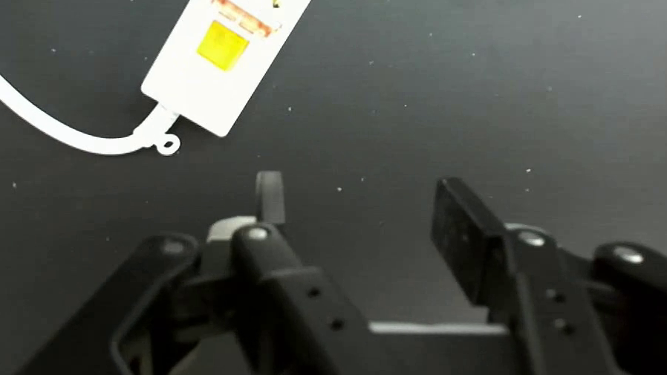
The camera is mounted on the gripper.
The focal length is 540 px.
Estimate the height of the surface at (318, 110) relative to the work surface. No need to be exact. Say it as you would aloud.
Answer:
Zero centimetres
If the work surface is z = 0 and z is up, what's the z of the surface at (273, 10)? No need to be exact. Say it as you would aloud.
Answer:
Three centimetres
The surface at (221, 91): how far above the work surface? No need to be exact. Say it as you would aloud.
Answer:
Three centimetres
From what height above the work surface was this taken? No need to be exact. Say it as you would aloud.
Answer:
Thirty-one centimetres
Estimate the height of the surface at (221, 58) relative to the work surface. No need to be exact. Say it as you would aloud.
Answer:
Three centimetres
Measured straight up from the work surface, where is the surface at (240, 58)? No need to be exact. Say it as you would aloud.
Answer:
Three centimetres
